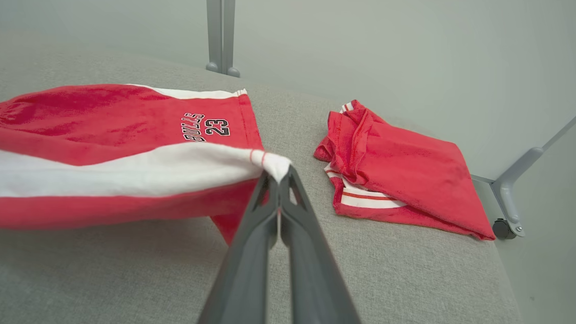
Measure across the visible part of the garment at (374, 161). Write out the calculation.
Physical size ≈ 22.1 cm
Edges: (315, 151), (470, 179)
Size in pixels = sqrt((470 - 315)^2 + (179 - 151)^2) = 158 px
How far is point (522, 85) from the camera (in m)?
0.62
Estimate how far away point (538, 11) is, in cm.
52.0
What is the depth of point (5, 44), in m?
0.46
